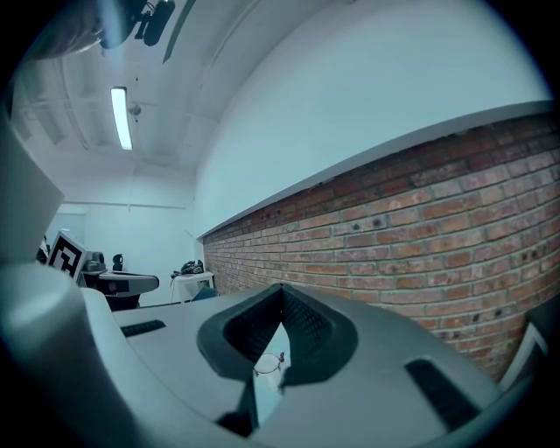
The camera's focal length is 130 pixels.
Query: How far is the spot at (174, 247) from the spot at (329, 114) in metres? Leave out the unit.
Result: 3.210
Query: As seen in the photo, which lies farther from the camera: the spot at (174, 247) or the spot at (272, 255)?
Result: spot at (174, 247)
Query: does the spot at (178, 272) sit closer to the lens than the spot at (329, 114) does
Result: No
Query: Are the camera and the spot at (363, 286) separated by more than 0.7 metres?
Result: No
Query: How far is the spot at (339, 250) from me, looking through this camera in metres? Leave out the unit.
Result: 0.545
